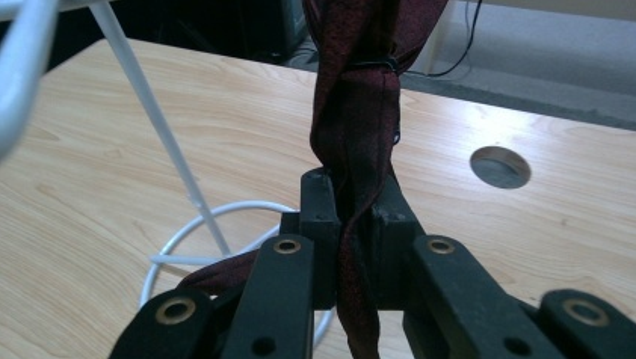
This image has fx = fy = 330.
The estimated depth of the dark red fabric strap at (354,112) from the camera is 0.09 m.
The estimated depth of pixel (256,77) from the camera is 0.40 m.
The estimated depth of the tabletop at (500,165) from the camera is 0.29 m.
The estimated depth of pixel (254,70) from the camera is 0.41 m.
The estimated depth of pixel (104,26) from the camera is 0.10 m.
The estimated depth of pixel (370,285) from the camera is 0.08 m.
